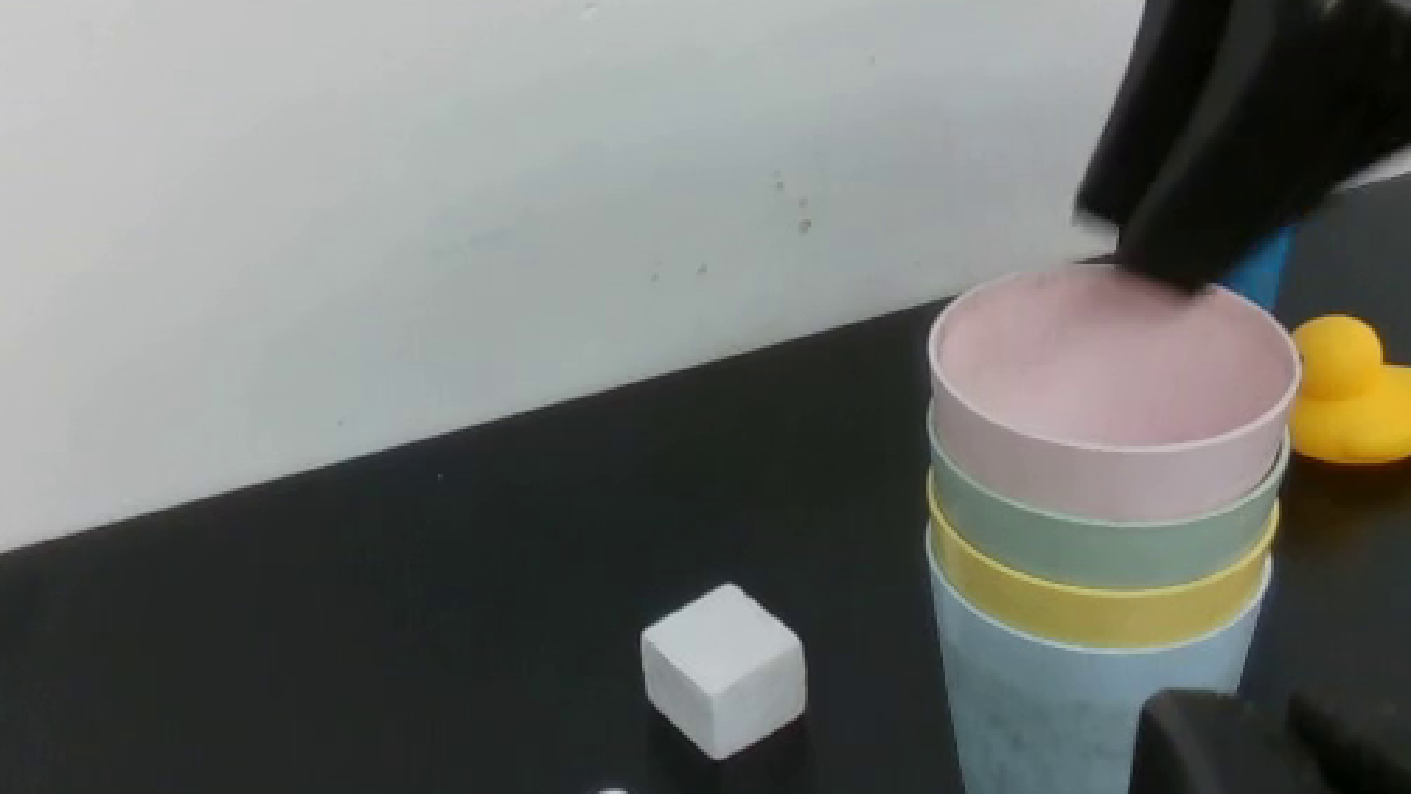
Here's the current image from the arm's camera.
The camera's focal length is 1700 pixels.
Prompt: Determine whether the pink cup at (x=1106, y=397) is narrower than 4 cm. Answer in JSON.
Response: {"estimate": false}

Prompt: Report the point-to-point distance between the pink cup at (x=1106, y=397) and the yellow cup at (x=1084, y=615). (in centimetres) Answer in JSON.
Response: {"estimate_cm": 6.3}

